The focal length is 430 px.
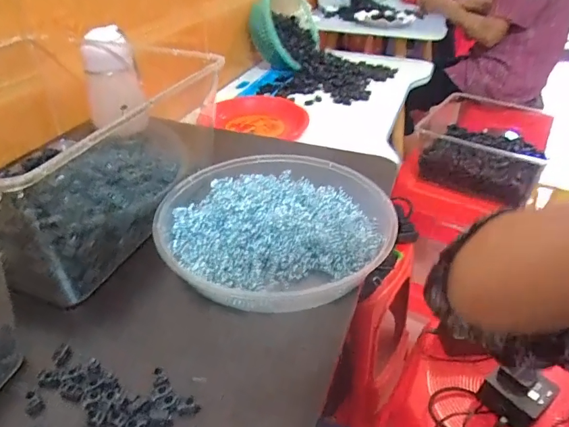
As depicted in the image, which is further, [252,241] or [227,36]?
[227,36]

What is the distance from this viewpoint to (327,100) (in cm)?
106.7

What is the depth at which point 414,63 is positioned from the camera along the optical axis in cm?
124.2

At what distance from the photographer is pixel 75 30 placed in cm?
68.1

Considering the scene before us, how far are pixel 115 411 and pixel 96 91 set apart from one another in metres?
0.45

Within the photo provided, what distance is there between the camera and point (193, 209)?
1.566 feet

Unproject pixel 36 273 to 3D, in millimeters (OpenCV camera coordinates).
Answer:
(-218, 53, 379)

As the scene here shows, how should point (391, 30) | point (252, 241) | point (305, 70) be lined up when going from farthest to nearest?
point (391, 30), point (305, 70), point (252, 241)

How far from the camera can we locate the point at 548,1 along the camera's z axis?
1367mm

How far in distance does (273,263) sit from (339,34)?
1.22 meters

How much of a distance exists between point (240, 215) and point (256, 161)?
0.12m

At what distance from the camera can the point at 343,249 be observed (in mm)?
417

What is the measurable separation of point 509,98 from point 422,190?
601 mm

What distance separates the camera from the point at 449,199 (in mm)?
1034

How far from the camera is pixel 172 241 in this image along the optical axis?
43.6cm

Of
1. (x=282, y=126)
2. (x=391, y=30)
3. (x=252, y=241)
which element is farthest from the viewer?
(x=391, y=30)

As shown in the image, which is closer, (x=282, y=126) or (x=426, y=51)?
(x=282, y=126)

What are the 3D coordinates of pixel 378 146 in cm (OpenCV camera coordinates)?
(26.7, -18.7, 121.9)

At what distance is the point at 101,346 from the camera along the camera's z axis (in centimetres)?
34.8

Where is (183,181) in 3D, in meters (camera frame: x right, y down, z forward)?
(-0.113, -0.036, 0.487)

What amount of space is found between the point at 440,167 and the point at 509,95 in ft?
1.82

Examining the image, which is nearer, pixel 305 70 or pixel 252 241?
pixel 252 241

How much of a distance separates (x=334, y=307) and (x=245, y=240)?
0.11 m
